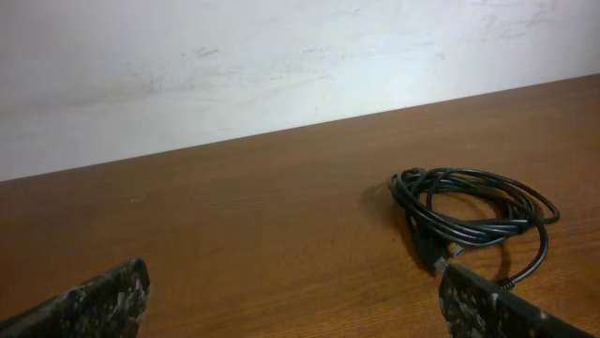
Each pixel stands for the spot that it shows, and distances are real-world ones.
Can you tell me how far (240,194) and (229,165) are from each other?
99 mm

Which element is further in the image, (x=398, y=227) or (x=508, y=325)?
(x=398, y=227)

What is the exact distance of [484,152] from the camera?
0.463 m

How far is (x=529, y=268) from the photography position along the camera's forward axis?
0.266 meters

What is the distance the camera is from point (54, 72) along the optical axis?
20.21 inches

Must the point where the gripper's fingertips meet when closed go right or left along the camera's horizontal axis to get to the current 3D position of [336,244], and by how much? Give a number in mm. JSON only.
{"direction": "right", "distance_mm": 40}

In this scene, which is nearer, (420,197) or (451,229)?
(451,229)

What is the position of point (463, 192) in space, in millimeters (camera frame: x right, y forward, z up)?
(207, 385, -30)

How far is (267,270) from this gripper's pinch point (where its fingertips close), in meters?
0.234

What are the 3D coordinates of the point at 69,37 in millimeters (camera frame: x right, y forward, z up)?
(-377, 491, 216)

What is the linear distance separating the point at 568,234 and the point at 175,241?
43.4 cm

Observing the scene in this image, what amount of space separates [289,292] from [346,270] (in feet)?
0.198

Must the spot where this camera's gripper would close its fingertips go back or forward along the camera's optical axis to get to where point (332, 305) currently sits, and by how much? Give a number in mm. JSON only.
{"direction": "forward", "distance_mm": 178}

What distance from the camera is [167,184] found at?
1.631ft

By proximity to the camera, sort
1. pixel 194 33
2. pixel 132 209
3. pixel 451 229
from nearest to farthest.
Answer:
1. pixel 451 229
2. pixel 132 209
3. pixel 194 33

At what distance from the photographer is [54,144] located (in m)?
0.571

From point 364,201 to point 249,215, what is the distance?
150mm

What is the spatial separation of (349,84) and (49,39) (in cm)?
52.1

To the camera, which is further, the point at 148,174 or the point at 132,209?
the point at 148,174

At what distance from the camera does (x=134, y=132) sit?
1.920 ft

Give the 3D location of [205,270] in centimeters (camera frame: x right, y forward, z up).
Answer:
(-10.2, 32.6, -10.9)

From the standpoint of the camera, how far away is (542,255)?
0.269m

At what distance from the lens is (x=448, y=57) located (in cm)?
61.3

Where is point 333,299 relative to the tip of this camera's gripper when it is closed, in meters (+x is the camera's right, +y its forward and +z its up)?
(0.030, 0.182, -0.085)

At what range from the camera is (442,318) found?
0.820 ft

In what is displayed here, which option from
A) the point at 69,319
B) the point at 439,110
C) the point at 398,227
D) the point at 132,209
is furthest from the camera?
the point at 439,110

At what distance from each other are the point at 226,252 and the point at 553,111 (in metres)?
0.624
